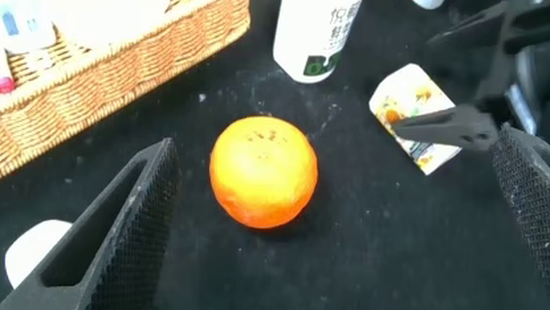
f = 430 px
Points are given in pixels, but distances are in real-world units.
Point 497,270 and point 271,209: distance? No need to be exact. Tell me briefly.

Around 0.19 m.

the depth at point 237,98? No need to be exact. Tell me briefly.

Maybe 0.36 m.

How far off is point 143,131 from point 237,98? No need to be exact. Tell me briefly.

Straight line: 0.08 m.

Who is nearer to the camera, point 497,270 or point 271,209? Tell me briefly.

I'd say point 271,209.

